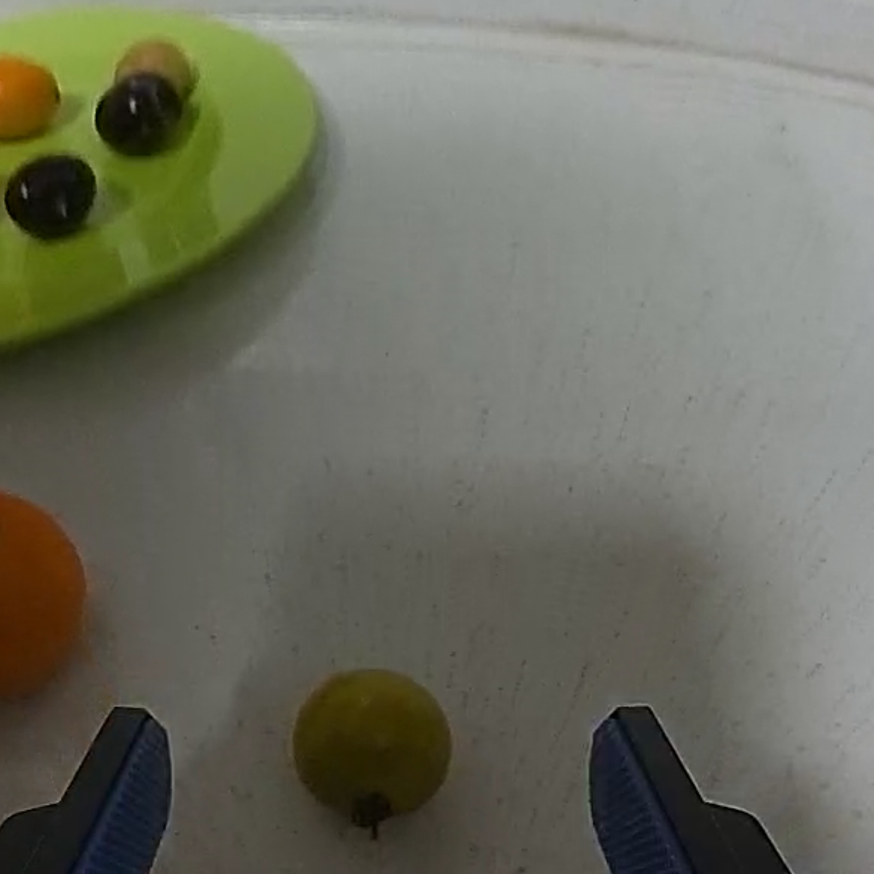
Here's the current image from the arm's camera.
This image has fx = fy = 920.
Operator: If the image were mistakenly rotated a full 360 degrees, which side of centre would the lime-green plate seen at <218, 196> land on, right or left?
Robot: left
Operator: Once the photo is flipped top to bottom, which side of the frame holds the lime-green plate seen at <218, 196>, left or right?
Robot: left
